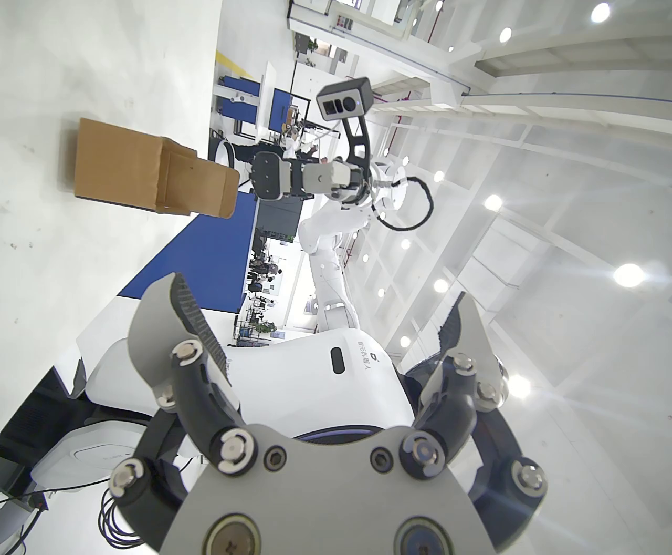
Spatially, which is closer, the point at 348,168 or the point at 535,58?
the point at 348,168

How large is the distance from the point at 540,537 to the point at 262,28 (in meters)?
8.401

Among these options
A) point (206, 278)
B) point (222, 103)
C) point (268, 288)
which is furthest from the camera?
point (268, 288)

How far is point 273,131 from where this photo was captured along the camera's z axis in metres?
2.992

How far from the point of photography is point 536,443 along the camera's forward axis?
330.6 centimetres

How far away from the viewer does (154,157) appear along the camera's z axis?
0.282 meters

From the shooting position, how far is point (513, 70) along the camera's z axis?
4.293 meters

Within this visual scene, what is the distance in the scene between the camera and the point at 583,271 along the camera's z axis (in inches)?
127.92

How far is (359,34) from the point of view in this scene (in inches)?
200.56

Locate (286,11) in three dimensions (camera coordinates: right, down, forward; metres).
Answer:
(-0.876, -5.876, 5.029)

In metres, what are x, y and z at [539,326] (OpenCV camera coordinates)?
(3.195, 0.639, 3.644)

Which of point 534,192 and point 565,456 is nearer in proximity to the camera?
point 565,456

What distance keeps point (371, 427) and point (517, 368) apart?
4.536 metres

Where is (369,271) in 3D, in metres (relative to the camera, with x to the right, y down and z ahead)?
(1.337, -0.380, 7.999)

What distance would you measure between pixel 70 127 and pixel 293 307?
23.182ft

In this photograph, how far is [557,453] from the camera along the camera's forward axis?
304.0cm

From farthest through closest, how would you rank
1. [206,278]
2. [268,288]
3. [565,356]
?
[268,288], [565,356], [206,278]

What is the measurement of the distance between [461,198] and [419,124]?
306.0 centimetres

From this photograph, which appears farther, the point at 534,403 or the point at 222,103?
the point at 534,403

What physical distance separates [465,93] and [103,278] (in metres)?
6.980

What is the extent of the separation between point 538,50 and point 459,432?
5.896 m

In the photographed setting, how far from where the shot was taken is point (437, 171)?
233.01 inches

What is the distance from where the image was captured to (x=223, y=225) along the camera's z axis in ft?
3.933
